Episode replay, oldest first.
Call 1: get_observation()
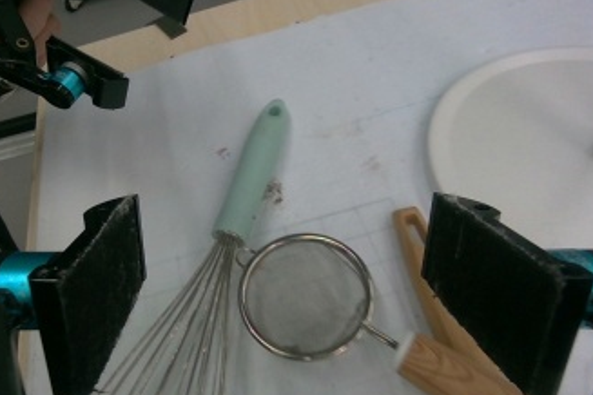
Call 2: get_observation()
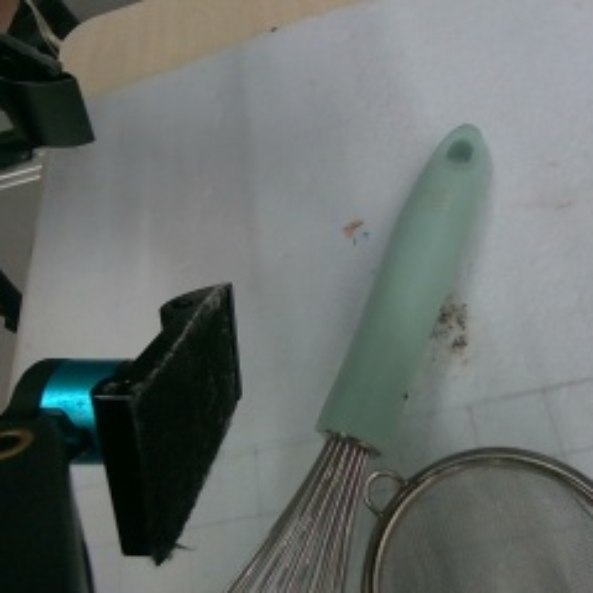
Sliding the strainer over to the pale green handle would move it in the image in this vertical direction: up.
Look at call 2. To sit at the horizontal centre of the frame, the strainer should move left.
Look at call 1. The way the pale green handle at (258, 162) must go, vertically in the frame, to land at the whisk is down.
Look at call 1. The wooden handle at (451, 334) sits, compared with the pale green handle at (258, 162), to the right in the photo.
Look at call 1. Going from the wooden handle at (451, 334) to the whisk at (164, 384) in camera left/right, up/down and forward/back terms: 5.7in left, 1.4in down and 0.9in forward.
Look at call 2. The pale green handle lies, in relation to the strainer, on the left side of it in the image.
